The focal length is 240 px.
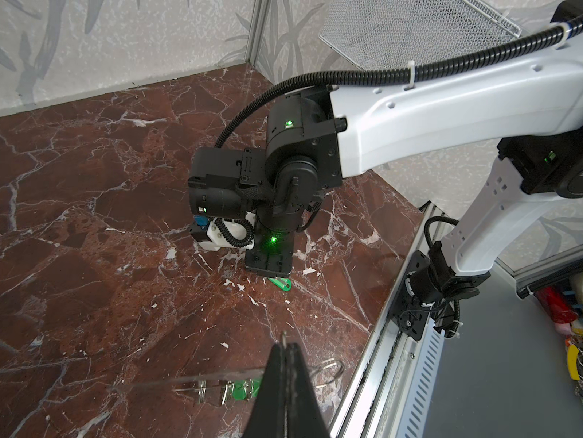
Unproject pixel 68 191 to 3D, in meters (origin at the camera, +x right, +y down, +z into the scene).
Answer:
(-0.359, -0.041, 0.386)

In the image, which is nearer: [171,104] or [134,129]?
[134,129]

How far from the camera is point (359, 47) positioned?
62.5cm

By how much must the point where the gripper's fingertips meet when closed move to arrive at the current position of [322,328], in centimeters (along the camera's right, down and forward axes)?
(5.5, 12.4, 32.6)

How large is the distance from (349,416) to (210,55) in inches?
34.27

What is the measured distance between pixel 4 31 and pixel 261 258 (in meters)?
0.539

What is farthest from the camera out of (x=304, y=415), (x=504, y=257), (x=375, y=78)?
(x=504, y=257)

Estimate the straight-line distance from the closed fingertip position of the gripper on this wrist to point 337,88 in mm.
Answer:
202

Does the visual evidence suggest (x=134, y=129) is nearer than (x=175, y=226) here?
No

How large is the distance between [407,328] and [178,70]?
2.657 feet

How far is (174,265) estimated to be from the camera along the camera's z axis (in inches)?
15.21

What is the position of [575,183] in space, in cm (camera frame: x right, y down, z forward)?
(25.4, -3.0, 22.4)

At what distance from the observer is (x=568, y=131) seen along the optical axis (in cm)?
21.4

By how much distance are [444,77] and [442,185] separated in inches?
23.29

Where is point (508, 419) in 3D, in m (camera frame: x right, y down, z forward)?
(0.392, 0.338, 0.453)

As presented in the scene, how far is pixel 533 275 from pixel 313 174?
0.772 m

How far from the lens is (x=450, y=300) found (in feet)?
1.497

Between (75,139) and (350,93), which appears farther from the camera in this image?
(75,139)

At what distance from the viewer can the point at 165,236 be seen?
0.405 meters

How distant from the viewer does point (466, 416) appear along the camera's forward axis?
428 millimetres

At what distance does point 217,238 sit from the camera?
346mm

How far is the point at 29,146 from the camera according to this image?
40.0cm

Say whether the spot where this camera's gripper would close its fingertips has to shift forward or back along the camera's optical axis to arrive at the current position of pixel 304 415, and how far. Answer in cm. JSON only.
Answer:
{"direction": "back", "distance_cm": 3.2}

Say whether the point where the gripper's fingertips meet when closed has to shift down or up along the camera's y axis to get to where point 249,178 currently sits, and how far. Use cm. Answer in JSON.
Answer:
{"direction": "up", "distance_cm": 8.7}

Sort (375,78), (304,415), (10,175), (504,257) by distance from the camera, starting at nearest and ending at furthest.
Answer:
(304,415)
(375,78)
(10,175)
(504,257)

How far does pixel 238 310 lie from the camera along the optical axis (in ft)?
1.268

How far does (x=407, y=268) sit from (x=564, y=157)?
0.377 m
